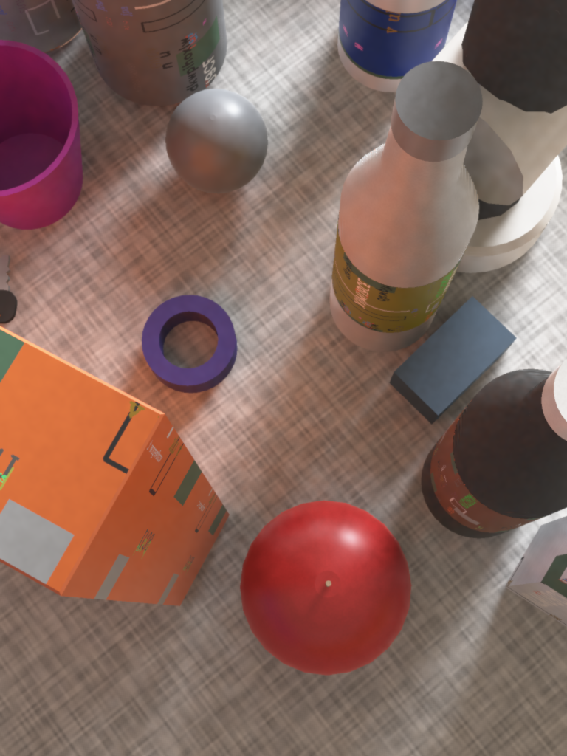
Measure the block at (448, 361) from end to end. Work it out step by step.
Physical span ≈ 6.4 cm
Edge pixels: (409, 401), (494, 317)
Span in the image = sqrt((494 - 409)^2 + (401 - 317)^2) = 120 px
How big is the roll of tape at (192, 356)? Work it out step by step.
Physical span ≈ 5.3 cm
Edge pixels: (177, 297), (201, 391)
Span in the image = sqrt((201 - 177)^2 + (391 - 297)^2) = 97 px
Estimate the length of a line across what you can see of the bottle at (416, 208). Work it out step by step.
Physical span ≈ 5.8 cm
Edge pixels: (347, 177), (472, 234)
Span in the image = sqrt((472 - 347)^2 + (234 - 177)^2) = 137 px
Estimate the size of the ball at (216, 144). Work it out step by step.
Physical span ≈ 5.5 cm
Edge pixels: (216, 88), (216, 193)
Span in the image = 193 - 88 = 105 px
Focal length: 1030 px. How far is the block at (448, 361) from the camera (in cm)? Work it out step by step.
Depth = focal length * physical span / span in the image = 1030 * 6.4 / 120 = 54.9 cm
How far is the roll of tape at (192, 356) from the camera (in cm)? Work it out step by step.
Depth = focal length * physical span / span in the image = 1030 * 5.3 / 97 = 56.3 cm
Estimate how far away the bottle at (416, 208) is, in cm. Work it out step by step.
Depth = focal length * physical span / span in the image = 1030 * 5.8 / 137 = 43.6 cm
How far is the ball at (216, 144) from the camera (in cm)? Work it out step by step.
Depth = focal length * physical span / span in the image = 1030 * 5.5 / 105 = 54.0 cm
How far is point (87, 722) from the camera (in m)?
0.530
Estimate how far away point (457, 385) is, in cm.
54.1
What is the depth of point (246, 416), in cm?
56.5
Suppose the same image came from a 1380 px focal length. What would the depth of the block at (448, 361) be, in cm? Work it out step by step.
Depth = focal length * physical span / span in the image = 1380 * 6.4 / 120 = 73.6 cm
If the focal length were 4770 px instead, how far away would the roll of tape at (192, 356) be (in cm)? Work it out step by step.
Depth = focal length * physical span / span in the image = 4770 * 5.3 / 97 = 260.6 cm
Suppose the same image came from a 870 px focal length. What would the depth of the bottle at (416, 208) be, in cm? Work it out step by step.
Depth = focal length * physical span / span in the image = 870 * 5.8 / 137 = 36.8 cm
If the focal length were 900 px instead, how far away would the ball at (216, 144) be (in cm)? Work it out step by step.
Depth = focal length * physical span / span in the image = 900 * 5.5 / 105 = 47.1 cm
